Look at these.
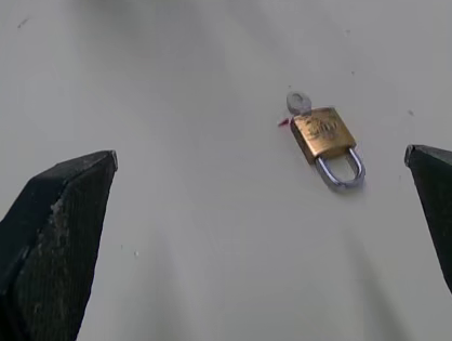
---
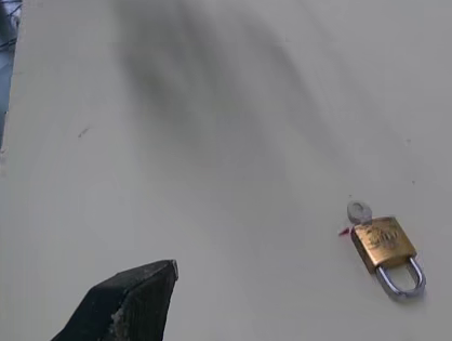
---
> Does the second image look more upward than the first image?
yes
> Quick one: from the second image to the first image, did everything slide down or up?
up
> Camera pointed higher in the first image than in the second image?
no
